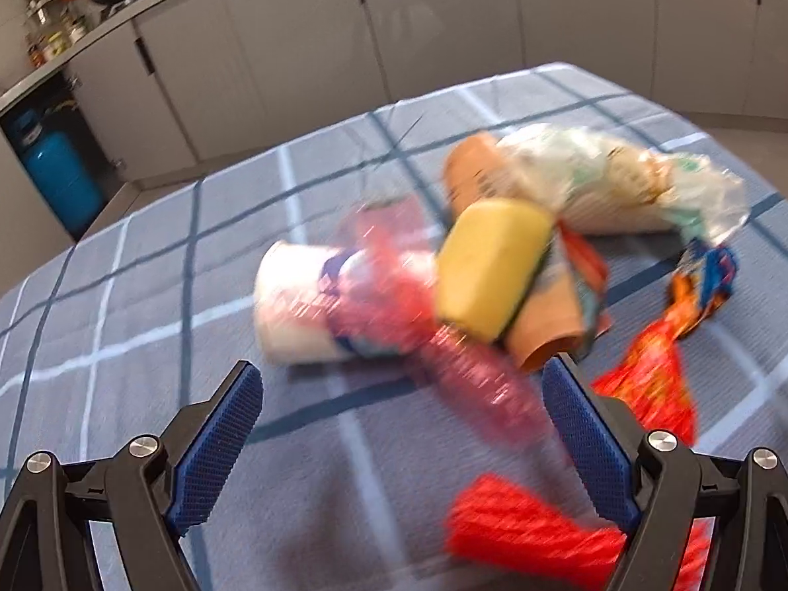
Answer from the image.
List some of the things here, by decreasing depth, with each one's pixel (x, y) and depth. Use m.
1. clear plastic bag: [596, 182], 0.192 m
2. white paper cup: [287, 272], 0.192 m
3. yellow sponge: [488, 263], 0.191 m
4. pink plastic wrapper: [389, 305], 0.171 m
5. red snack wrapper: [649, 378], 0.144 m

